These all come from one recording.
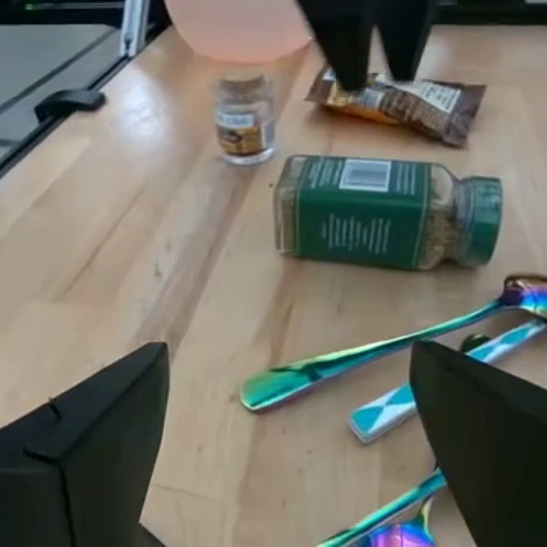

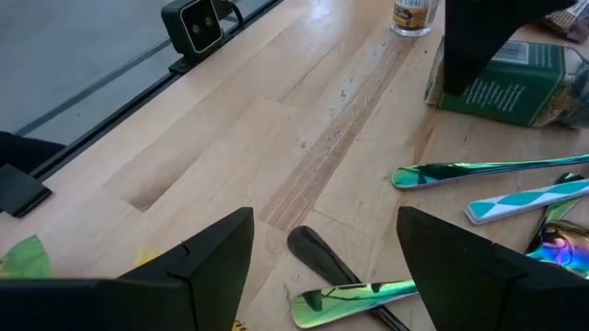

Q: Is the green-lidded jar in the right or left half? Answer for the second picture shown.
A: right
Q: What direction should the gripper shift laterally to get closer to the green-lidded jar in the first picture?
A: right
